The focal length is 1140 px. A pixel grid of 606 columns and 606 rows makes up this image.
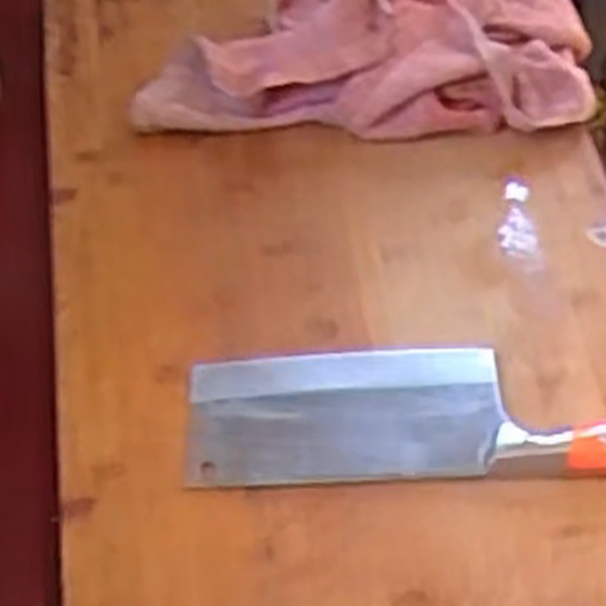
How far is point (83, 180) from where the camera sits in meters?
0.759

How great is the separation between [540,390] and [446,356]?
5.9cm

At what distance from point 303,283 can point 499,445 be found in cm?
16.8

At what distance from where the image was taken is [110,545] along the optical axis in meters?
0.607

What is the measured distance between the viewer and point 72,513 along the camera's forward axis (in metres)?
0.614

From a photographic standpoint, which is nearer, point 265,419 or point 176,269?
point 265,419

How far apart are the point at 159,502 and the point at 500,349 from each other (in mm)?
217

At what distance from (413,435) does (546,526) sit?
0.090 meters

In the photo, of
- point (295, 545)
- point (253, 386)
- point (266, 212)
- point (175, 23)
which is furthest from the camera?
point (175, 23)

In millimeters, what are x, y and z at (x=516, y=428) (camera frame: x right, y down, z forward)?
(119, 70, 624)

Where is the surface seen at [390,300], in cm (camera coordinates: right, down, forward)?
(5.5, -0.1, 70.6)

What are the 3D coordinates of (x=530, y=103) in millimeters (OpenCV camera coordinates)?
(151, -131, 754)

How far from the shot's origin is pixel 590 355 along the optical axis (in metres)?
0.674

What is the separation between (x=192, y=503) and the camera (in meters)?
0.622

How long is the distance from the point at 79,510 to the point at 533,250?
0.318 metres

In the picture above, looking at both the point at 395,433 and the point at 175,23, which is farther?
the point at 175,23

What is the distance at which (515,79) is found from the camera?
29.60 inches

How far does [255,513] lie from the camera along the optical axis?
0.615 meters

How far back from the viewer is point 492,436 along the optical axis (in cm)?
62.1

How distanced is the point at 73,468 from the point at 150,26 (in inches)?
13.29

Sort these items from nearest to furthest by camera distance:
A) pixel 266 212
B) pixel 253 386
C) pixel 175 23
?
1. pixel 253 386
2. pixel 266 212
3. pixel 175 23

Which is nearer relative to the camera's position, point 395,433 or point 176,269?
point 395,433

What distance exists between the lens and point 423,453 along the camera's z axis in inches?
24.77
